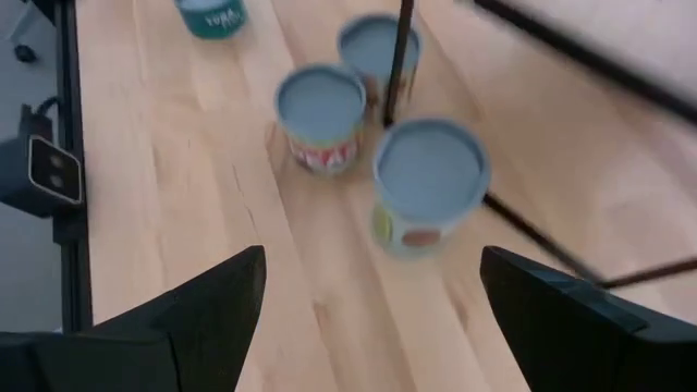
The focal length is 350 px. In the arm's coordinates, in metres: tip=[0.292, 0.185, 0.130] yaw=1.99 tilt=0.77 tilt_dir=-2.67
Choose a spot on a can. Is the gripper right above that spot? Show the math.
Can: at (431, 168)
Where the gripper would land: (371, 308)
Offset right in the picture: about 0.035 m
Offset up in the picture: about 0.068 m
Picture right, in the arm's axes = (cos(yaw), sin(yaw)) = (cos(1.99), sin(1.99)) = (-0.407, 0.913)
Picture up, in the arm's axes = (-sin(yaw), cos(yaw)) = (-0.913, -0.407)
Move = offset right * picture right + offset up * picture up = 0.035 * (-0.407, 0.913) + 0.068 * (-0.913, -0.407) = (-0.076, 0.004) m
New position = tip + move = (0.292, 0.185) + (-0.076, 0.004) = (0.216, 0.189) m
Length of the move = sqrt((-0.076)^2 + 0.004^2) = 0.076 m
Lined up (within 0.02 m)? 0.076 >= 0.02, so no
